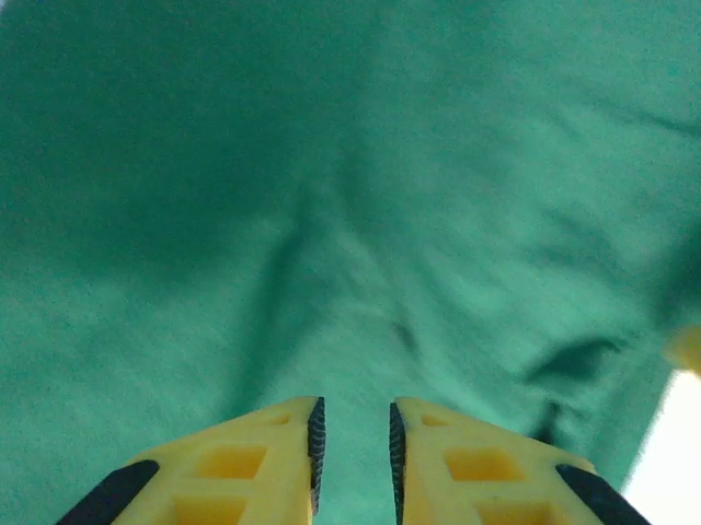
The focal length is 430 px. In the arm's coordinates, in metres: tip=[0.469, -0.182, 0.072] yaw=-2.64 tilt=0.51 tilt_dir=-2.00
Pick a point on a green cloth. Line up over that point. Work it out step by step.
Green cloth: at (362, 202)
Going straight down, the gripper lands at: (295, 345)
Gap right in the image ~ 0.023 m
Gap up in the image ~ 0.046 m
Image right, in the arm's axes = (cos(yaw), sin(yaw)) = (cos(-2.64), sin(-2.64)) = (-0.877, -0.481)
Image up, in the arm's axes = (-sin(yaw), cos(yaw)) = (0.481, -0.877)
Move = gap right * image right + gap up * image up = 0.023 * (-0.877, -0.481) + 0.046 * (0.481, -0.877) = (0.002, -0.051) m
New position = tip + move = (0.469, -0.182) + (0.002, -0.051) = (0.471, -0.233) m
Length of the move = sqrt(0.002**2 + (-0.051)**2) = 0.051 m
Already lined up (within 0.02 m)? 0.051 >= 0.02, so no
